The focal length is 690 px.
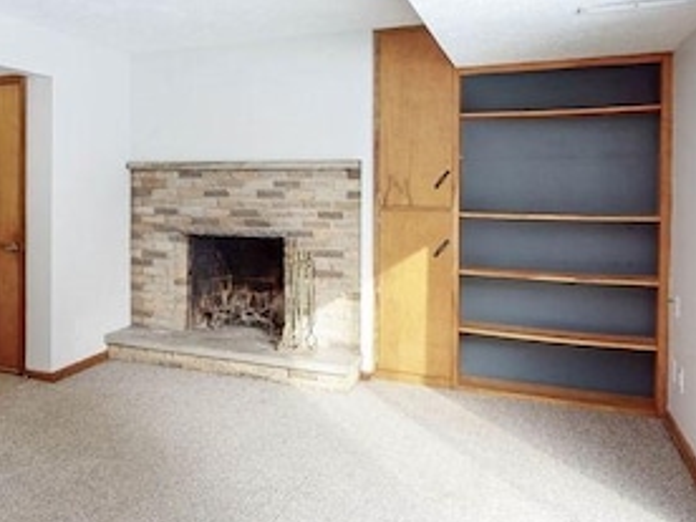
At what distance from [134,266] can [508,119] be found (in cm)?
281

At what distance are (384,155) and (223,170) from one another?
1.13 metres

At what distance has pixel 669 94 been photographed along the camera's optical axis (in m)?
4.27

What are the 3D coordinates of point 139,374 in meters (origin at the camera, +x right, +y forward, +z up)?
(-1.42, 4.53, -0.78)

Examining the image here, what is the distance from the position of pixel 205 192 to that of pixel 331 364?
5.04 ft

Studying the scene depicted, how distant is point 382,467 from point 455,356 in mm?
1529

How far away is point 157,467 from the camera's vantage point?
3.07 meters

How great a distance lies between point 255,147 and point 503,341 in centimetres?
208

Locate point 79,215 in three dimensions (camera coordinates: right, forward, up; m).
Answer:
(-1.85, 4.49, 0.31)

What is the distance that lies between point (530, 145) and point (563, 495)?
2.27 m

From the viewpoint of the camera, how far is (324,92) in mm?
4730

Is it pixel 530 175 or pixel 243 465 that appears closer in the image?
pixel 243 465

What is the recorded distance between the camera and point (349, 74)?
4675 mm

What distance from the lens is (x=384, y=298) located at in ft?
15.6

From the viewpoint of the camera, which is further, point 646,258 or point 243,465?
point 646,258

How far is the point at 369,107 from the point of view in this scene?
4.66 m

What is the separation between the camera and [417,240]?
15.4ft

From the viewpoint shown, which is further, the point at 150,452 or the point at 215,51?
the point at 215,51

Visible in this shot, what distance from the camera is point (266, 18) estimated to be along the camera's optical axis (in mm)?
4090

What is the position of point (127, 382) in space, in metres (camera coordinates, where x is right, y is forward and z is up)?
(-1.45, 4.35, -0.80)

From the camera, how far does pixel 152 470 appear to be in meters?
3.04
